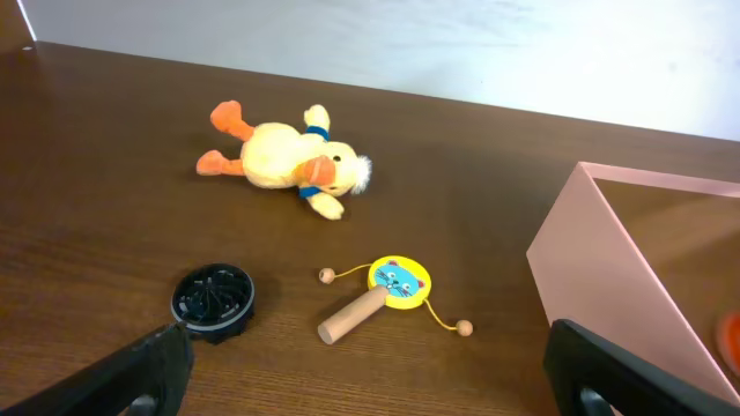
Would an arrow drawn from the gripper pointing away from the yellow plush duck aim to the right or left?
right
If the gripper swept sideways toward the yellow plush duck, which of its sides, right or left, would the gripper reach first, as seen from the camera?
right
